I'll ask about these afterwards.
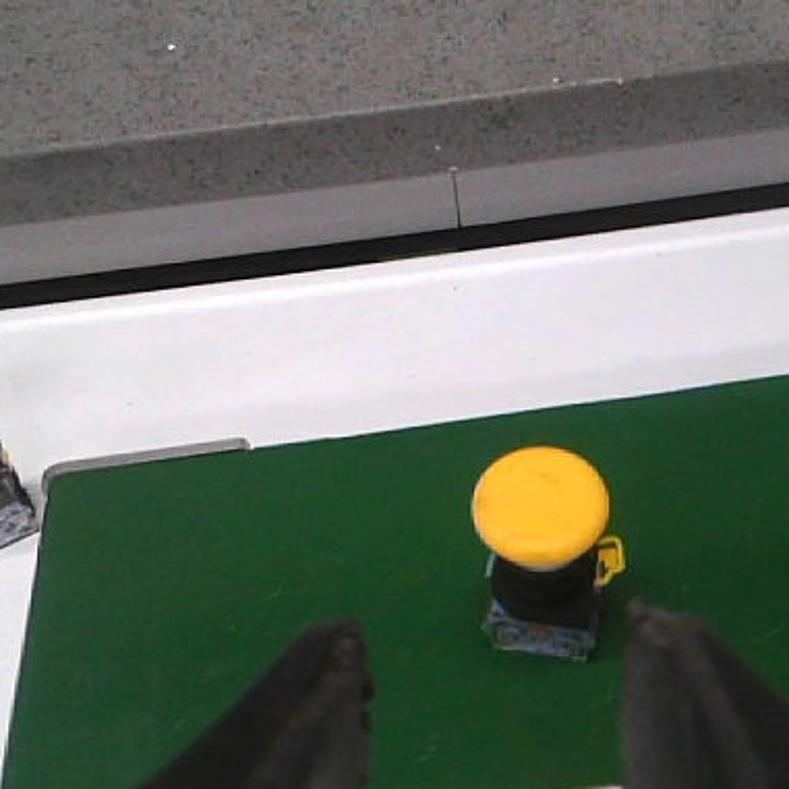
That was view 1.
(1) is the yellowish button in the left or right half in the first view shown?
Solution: right
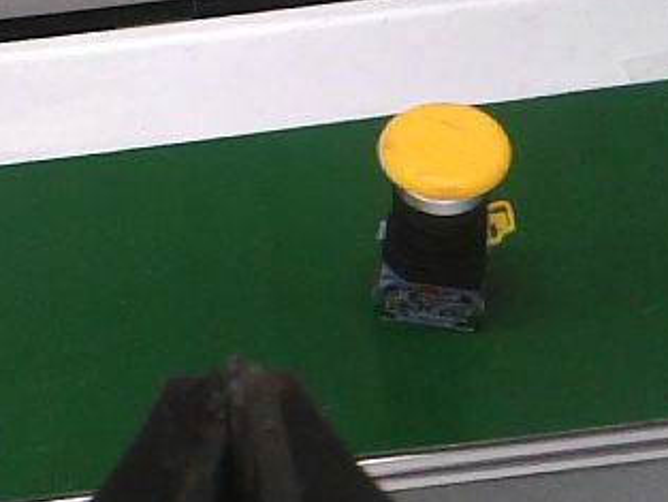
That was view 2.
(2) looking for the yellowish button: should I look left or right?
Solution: right
